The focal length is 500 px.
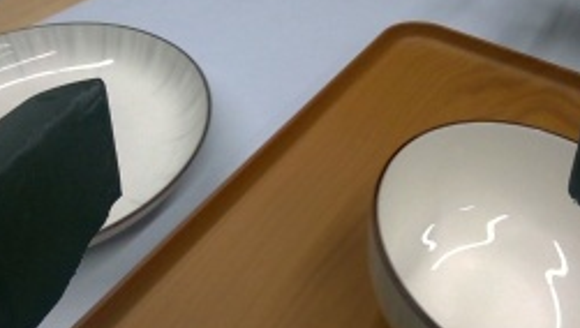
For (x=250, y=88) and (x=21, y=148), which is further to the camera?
(x=250, y=88)

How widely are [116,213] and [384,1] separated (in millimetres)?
292

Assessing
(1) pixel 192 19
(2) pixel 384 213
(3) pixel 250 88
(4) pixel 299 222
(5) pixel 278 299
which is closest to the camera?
(2) pixel 384 213

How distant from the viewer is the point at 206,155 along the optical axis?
292mm

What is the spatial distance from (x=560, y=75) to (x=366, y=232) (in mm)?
195

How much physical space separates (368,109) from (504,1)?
20.7 cm

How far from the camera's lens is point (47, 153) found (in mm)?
68

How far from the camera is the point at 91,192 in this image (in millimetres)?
80

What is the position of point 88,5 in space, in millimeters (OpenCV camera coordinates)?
(-163, -129, 405)

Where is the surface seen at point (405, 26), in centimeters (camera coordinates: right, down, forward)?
(8.8, -10.5, 37.2)

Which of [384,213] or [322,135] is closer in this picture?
[384,213]

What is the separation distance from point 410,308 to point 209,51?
262 millimetres

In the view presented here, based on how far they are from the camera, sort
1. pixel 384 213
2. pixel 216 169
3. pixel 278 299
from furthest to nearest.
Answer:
pixel 216 169 → pixel 278 299 → pixel 384 213

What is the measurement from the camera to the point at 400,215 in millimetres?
210

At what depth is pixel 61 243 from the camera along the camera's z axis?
2.87 inches

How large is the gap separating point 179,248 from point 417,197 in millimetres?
113

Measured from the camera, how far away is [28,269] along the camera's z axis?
0.218 ft

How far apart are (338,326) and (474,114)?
0.17 m

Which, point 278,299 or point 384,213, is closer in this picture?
point 384,213

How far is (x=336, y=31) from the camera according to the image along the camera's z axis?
0.39m

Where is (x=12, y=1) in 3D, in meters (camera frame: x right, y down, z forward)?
(-0.248, -0.146, 0.447)

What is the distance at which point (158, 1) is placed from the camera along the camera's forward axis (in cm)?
41.4

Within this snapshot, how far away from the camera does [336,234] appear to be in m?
0.25
